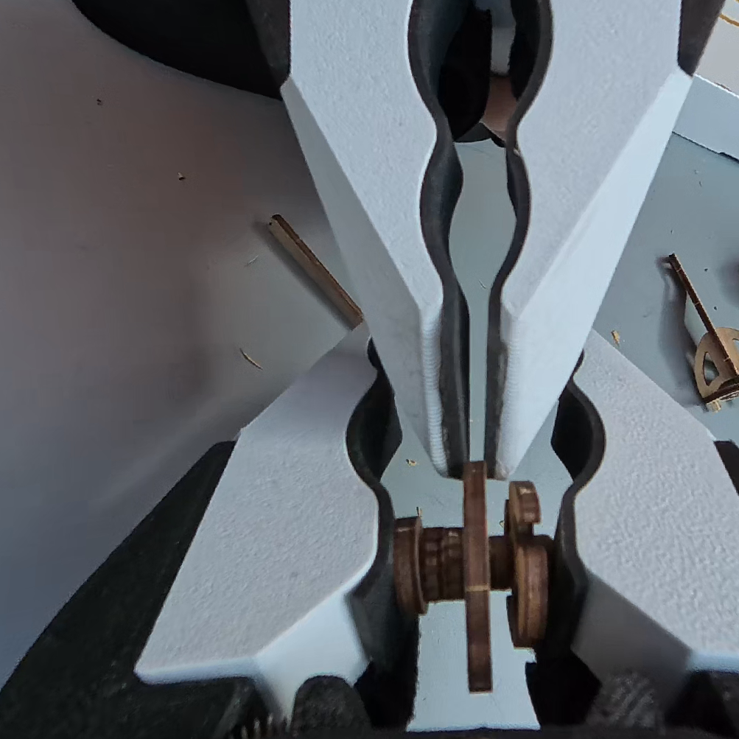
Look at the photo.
Quick one: the thin stick @ (x=315, y=263) nearer the lens than the small wooden gear assembly @ (x=472, y=569)?
A: Yes
B: No
Answer:
B: No
Please give distance of the small wooden gear assembly @ (x=472, y=569) from the grey table @ (x=48, y=270).
A: 2.0 cm
B: 4.0 cm
C: 16.8 cm
D: 8.2 cm
Answer:
C: 16.8 cm
Give me the depth of the grey table @ (x=48, y=270).
A: 10.7 cm
B: 19.7 cm
Answer:
B: 19.7 cm
What distance is there between the point at (x=291, y=272) and the thin stick @ (x=315, y=263) (cm)?
Answer:
1.0 cm
The point at (x=694, y=578) and the point at (x=200, y=491): distance?
A: 14.3 cm
B: 9.8 cm
C: 20.9 cm
D: 6.7 cm
Answer:
D: 6.7 cm
What distance is the point at (x=291, y=272) from the camera at?
A: 12.6 cm
B: 21.5 cm
C: 7.4 cm
Answer:
B: 21.5 cm
Is it the point at (x=200, y=491) or the point at (x=694, y=578) that's closer to the camera?
A: the point at (x=694, y=578)
B: the point at (x=200, y=491)
Answer:
A: the point at (x=694, y=578)
